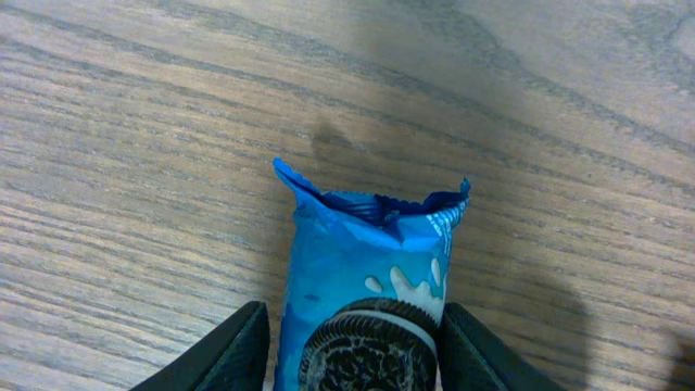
From the camera, how far is the spot at pixel x=126, y=77 (m)? Roughly is fine. Answer: The z-distance from the camera to the spot at pixel x=126, y=77 is 0.13 m.
I need the actual distance from the spot at pixel x=66, y=342 to the spot at pixel x=159, y=131, not the on-screen one. Use m. Roughly is fine. Answer: A straight line from the spot at pixel x=66, y=342 to the spot at pixel x=159, y=131 would be 0.08 m long.
Are the camera and the spot at pixel x=211, y=375 separated by more than 0.1 m? True or false? Answer: False
The spot at pixel x=596, y=144 closer than 0.096 m to the lens? True or false? Answer: False
how far away is the spot at pixel x=671, y=369 from the camera in this shot
Use m. Roughly is fine. Answer: The spot at pixel x=671, y=369 appears at a camera distance of 0.11 m.
Looking at this photo, what's the depth of the spot at pixel x=66, y=342 (m)? Roughly is fine. Answer: The z-distance from the camera to the spot at pixel x=66, y=342 is 0.12 m.
